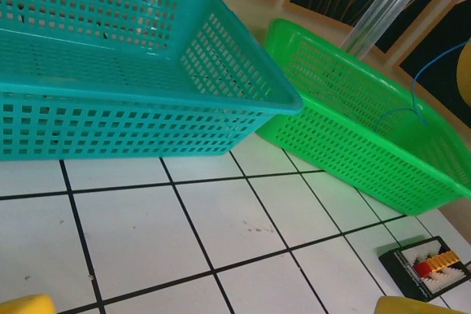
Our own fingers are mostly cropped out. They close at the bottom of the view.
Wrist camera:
<question>Left or right: which way must the jaws travel to line up with the green basket at 410,164?</question>
<answer>right</answer>
<question>Is the teal basket at 146,101 right of the gripper or left of it?</question>
<answer>left</answer>
<question>how far ahead of the gripper tips is the teal basket at 146,101 along its axis
[inches] A rough figure will do.</question>
<answer>roughly 6 in</answer>
<question>How much reach is still needed along the approach axis to get level with the green basket at 410,164, in inches? A rough figure will do.</question>
<answer>roughly 12 in</answer>
